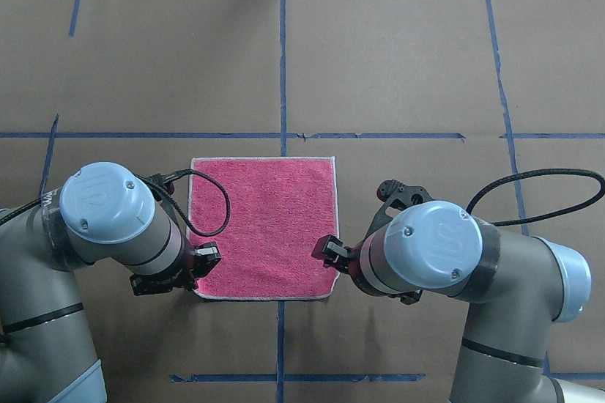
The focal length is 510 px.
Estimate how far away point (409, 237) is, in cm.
44.5
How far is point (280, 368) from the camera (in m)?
0.76
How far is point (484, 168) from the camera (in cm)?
88.5
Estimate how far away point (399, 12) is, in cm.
98.9
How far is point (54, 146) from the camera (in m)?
0.89
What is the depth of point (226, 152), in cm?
88.3
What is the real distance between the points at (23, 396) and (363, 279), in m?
0.36
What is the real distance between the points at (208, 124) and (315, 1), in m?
0.33
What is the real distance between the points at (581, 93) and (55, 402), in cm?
95.4
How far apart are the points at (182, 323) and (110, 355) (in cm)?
11.3
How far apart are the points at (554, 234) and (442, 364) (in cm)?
28.6
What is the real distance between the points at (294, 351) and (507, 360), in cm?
37.0
